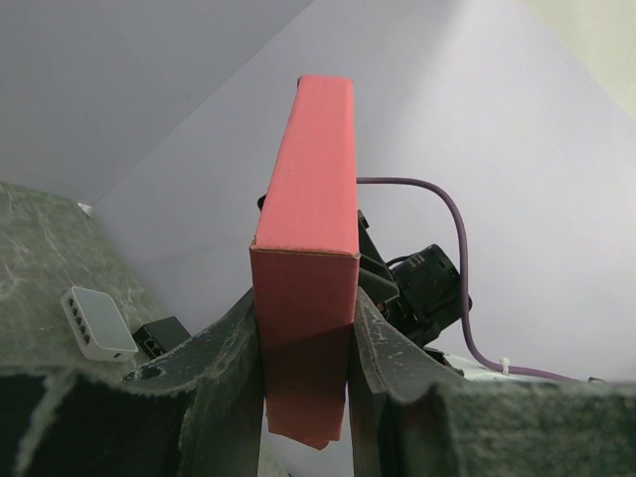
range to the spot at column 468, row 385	0.034 metres.
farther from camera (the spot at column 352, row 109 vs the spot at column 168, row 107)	The spot at column 168, row 107.
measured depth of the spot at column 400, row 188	0.779 metres.
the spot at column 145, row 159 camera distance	0.856 metres.
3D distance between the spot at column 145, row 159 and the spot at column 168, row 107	0.123 metres.
